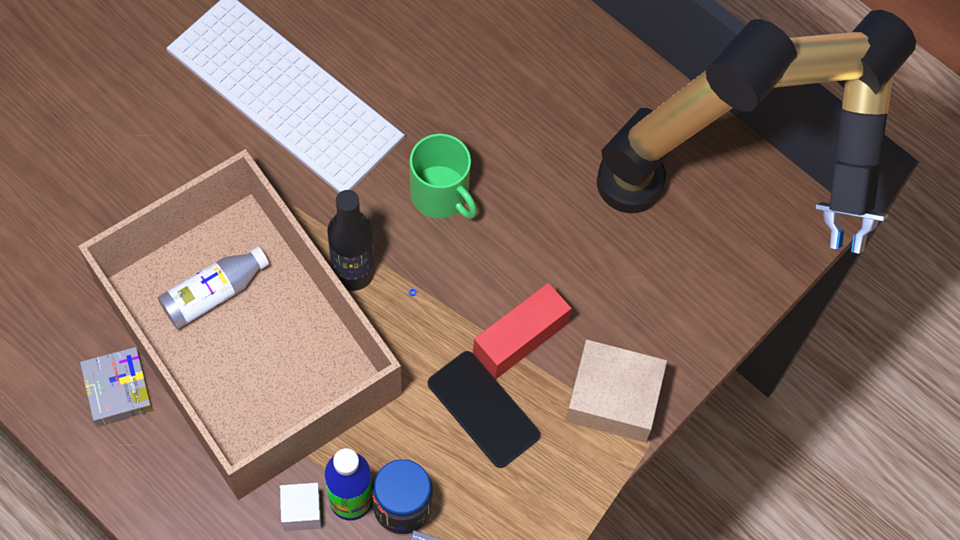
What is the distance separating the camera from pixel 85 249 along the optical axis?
2.150 meters

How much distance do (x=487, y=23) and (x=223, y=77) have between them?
1.327 ft

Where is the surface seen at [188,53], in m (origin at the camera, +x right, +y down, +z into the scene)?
(-0.430, -0.319, 2.391)

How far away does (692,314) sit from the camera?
227.7 cm

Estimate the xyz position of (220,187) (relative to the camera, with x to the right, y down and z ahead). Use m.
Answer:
(-0.360, -0.114, 2.245)

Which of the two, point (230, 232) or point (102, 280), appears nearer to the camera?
point (102, 280)

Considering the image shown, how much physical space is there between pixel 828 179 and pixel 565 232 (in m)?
0.389

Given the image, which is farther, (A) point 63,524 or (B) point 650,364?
(A) point 63,524

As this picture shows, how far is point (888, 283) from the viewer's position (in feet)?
10.319

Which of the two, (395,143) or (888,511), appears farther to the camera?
(888,511)

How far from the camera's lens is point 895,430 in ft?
9.931

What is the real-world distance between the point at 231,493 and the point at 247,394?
0.138 meters

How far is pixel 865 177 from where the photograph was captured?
2008 millimetres

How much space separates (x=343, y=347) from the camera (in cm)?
223.4

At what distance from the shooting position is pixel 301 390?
2207 millimetres

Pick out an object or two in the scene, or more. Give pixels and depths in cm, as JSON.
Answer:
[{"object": "bottle", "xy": [211, 286], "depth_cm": 220.7}, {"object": "cube", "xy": [300, 507], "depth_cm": 209.7}]

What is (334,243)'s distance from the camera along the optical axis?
2.143 metres

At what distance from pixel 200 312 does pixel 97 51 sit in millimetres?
467
